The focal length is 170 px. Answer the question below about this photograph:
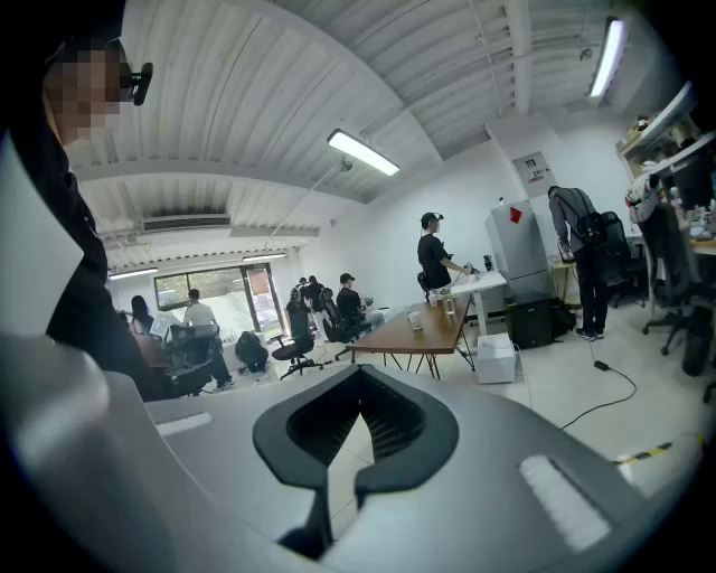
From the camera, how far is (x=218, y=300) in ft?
12.845

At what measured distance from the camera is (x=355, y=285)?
396.6 centimetres

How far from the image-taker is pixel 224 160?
1.404 metres

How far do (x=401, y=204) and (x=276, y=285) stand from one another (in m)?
4.350

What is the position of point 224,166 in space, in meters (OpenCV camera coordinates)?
(-1.612, -1.373, 1.433)

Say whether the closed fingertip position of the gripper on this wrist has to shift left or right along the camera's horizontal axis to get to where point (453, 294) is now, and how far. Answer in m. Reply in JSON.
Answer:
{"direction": "right", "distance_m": 0.910}

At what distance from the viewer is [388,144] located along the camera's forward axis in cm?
201.4

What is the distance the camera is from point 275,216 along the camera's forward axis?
3170mm

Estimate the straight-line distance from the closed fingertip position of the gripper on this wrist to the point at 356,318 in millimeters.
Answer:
2380

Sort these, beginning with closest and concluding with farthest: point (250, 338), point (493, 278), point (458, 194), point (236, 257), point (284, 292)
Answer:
point (493, 278) < point (458, 194) < point (250, 338) < point (236, 257) < point (284, 292)

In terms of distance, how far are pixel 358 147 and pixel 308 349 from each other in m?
2.584

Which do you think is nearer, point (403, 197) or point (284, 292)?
point (403, 197)

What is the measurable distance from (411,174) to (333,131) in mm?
1883

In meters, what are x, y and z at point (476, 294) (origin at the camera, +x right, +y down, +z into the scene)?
(1.124, 0.121, 1.473)

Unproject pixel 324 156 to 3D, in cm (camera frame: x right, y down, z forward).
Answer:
(-49.3, -172.9, 197.7)

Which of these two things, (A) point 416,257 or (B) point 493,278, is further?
(A) point 416,257

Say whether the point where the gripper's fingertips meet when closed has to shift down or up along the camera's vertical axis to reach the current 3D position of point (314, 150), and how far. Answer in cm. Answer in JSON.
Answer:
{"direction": "up", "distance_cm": 175.9}

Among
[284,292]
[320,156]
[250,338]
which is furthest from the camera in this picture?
[284,292]

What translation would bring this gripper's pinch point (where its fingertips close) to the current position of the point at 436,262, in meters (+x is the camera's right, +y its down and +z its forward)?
(0.926, -0.298, 1.842)

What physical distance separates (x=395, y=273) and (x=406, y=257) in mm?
385

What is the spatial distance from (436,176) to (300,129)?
215.3 cm

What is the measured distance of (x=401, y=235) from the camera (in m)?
3.021

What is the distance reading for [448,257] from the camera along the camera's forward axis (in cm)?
192.2

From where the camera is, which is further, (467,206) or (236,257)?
(236,257)

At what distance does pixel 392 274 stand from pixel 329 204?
197.8cm

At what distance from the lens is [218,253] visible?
12.420ft

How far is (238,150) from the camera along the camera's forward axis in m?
1.380
